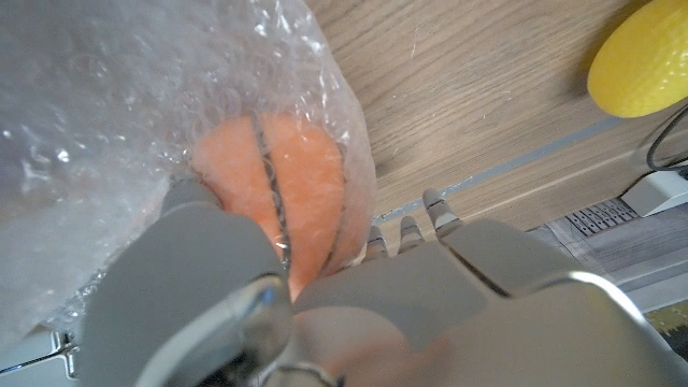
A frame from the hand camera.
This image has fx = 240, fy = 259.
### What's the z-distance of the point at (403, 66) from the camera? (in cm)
16.2 centimeters

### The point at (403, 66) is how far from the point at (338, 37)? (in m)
0.050 meters

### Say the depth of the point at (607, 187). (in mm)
392 millimeters

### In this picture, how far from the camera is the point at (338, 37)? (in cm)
14.1 centimeters

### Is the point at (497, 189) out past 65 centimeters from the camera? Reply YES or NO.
NO

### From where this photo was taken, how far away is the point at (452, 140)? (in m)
0.227 meters

